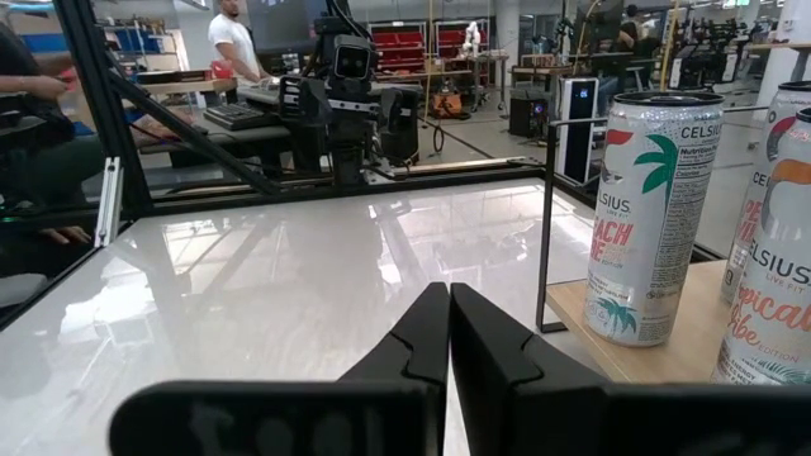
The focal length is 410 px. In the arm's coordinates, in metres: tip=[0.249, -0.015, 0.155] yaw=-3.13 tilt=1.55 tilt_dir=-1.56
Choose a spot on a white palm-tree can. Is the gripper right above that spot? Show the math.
White palm-tree can: pixel (653, 215)
Spot straight below the gripper: below the image
Offset right in the image ≈ 0.133 m
Offset up in the image ≈ 0.134 m
Image right, in the arm's axes = (cos(yaw), sin(yaw)) = (cos(-3.13), sin(-3.13)) = (-1.000, -0.012)
Image up, in the arm's axes = (-sin(yaw), cos(yaw)) = (0.012, -1.000)
Move = offset right * image right + offset up * image up = 0.133 * (-1.000, -0.012) + 0.134 * (0.012, -1.000) = (-0.131, -0.136) m
Target = tip + move = (0.249, -0.015) + (-0.131, -0.136) = (0.118, -0.151) m
Distance to move = sqrt((-0.131)^2 + (-0.136)^2) = 0.189 m
Lined up (within 0.02 m)? 0.189 >= 0.02, so no
